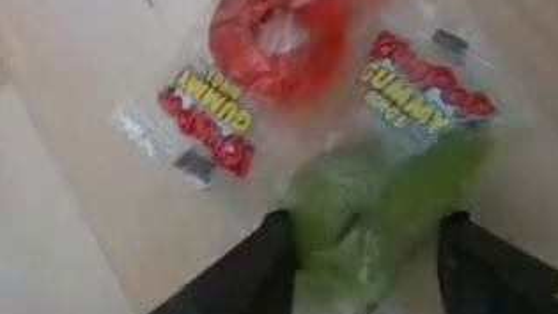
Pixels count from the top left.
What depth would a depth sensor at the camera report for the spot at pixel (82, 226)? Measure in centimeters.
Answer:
11.8
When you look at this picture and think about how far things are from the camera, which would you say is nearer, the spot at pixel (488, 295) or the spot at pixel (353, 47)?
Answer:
spot at pixel (488, 295)
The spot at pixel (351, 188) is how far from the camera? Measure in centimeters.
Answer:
10.1
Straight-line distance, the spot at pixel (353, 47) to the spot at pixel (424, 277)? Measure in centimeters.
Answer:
4.6
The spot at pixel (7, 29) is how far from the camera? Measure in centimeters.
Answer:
12.4
